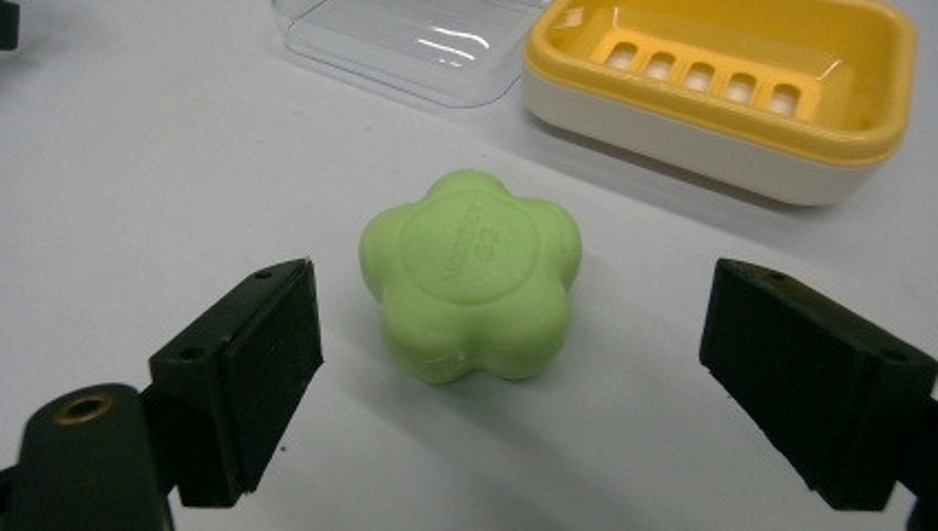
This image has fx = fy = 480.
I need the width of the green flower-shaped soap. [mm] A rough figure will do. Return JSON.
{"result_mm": 60}
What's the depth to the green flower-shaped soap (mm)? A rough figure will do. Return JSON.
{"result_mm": 129}
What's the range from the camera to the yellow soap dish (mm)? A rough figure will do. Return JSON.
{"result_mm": 204}
